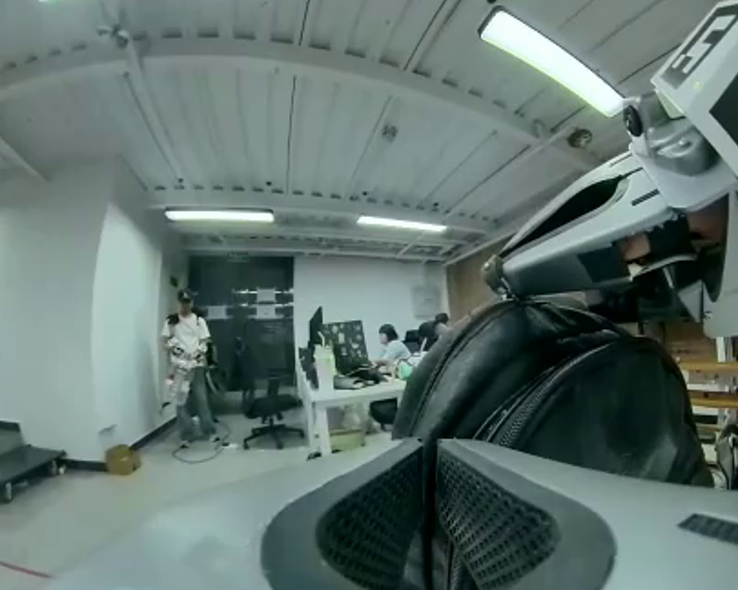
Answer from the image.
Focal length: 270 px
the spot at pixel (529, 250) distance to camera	0.14 meters
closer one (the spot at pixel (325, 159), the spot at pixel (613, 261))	The spot at pixel (613, 261)
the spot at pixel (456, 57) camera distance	1.49 meters
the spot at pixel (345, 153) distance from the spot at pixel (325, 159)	0.23 meters
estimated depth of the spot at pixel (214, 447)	2.63 meters
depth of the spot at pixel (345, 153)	2.68 meters
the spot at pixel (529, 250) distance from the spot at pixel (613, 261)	0.05 meters
